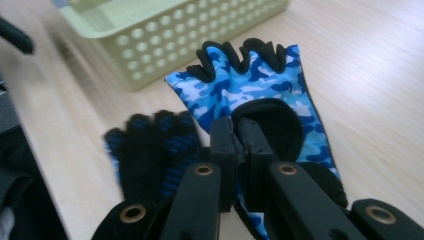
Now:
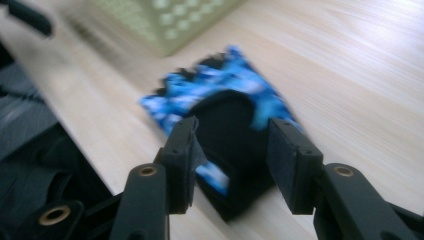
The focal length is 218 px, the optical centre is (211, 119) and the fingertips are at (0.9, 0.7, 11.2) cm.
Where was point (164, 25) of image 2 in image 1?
[131, 69]
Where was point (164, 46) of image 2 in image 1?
[130, 84]
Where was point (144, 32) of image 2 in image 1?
[115, 70]
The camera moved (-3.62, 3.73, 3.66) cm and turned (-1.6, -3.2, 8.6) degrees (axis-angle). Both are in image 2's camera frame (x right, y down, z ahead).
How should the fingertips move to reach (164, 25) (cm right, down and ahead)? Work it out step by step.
Same point in image 1: (131, 69)
Lens distortion: small
Without the rotation = (131, 69) rotated by (1.6, 3.2, -8.6) degrees = (137, 75)
Shift in y = 75 - 25 = 50 px
Pixels from centre = 75 - 119 = -44 px
Depth = (focal length × move down - pixels from centre × move ahead) / shift = (218 × 3.73 - (-44) × 3.66) / 50 = (813.14 - (-161.04)) / 50 = 974.18 / 50 = 19.5 cm
Right of the camera = (x - centre x) × depth / focal length = (164 - 211) × 19.5 / 218 = -4.2 cm
Down from the camera = (y - centre y) × depth / focal length = (25 - 119) × 19.5 / 218 = -8.4 cm
From the fingertips = (right, down, depth) - fingertips = (-4.2, -8.4, 19.5) - (0.9, 0.7, 11.2) = (-5.1, -9.1, 8.3) cm
If I closed now, would that point be between the fingertips? no
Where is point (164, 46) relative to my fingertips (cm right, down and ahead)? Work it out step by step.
Same point in image 1: (130, 84)
Lens distortion: small
Without the rotation = (130, 84) rotated by (1.6, 3.2, -8.6) degrees = (139, 90)
Shift in y = 90 - 46 = 44 px
Pixels from centre = 90 - 119 = -29 px
Depth = (focal length × move down - pixels from centre × move ahead) / shift = (218 × 3.73 - (-29) × 3.66) / 44 = (813.14 - (-106.14)) / 44 = 919.28 / 44 = 20.9 cm
Right of the camera = (x - centre x) × depth / focal length = (164 - 211) × 20.9 / 218 = -4.5 cm
Down from the camera = (y - centre y) × depth / focal length = (46 - 119) × 20.9 / 218 = -7.0 cm
From the fingertips = (right, down, depth) - fingertips = (-4.5, -7.0, 20.9) - (0.9, 0.7, 11.2) = (-5.4, -7.7, 9.7) cm
If I closed now, would that point be between the fingertips? no
